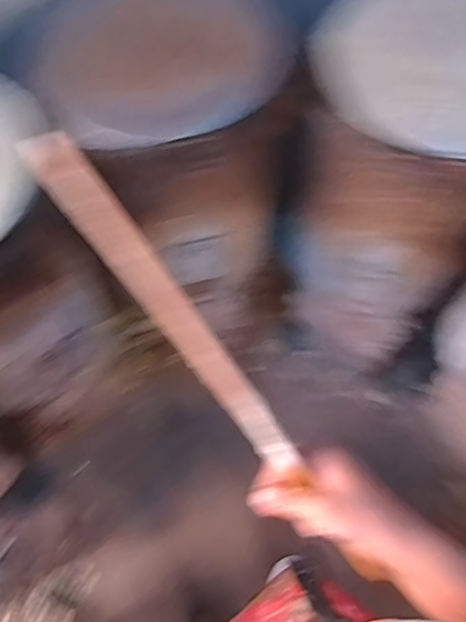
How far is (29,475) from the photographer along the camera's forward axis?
122.2cm

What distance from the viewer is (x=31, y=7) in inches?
34.36

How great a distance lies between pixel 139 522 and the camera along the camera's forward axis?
1.365 metres

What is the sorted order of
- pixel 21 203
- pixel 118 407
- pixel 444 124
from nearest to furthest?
pixel 21 203
pixel 444 124
pixel 118 407

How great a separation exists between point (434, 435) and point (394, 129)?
87.5 centimetres

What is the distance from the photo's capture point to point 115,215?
1.138ft

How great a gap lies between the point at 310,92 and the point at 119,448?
989 mm

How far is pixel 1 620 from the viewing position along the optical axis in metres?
1.104

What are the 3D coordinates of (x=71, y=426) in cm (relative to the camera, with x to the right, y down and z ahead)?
(-43.1, 30.7, 130.9)

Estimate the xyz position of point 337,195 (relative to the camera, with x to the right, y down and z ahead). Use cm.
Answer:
(17.4, -19.2, 90.3)

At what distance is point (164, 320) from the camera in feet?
1.189

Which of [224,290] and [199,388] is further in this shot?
[199,388]

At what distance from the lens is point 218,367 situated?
0.378 m

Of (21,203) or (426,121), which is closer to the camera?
(21,203)

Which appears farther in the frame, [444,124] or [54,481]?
[54,481]

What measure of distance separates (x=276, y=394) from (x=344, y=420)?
0.211 m

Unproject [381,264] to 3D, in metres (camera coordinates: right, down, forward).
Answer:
(0.269, -0.082, 0.980)

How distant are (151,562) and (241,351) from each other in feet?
2.069

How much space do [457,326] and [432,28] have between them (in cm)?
54.8

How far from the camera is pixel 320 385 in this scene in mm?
1481

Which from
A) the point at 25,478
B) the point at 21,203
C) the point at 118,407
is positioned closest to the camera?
the point at 21,203

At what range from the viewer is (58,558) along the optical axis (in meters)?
1.221

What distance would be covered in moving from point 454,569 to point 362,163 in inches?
23.60
